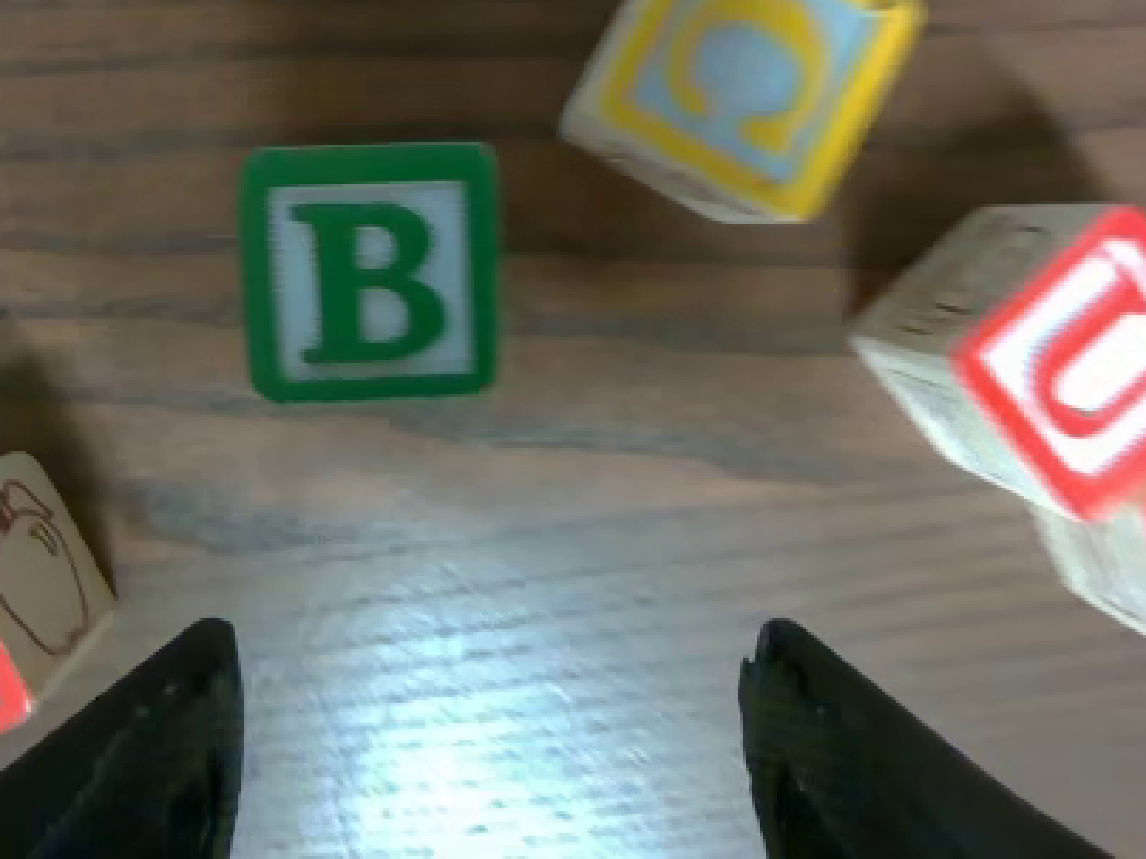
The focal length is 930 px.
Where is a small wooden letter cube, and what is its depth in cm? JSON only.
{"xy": [753, 49], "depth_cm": 10.6}
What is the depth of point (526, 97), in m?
0.136
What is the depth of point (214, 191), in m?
0.136
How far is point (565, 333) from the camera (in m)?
0.141
